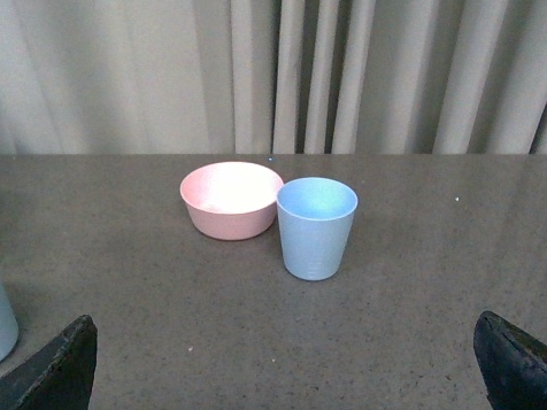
the blue cup at 316,207 approach depth from fingertips (inches) = 13.6
the blue cup at 316,207 lateral offset from the fingertips (inches) = right by 2.5
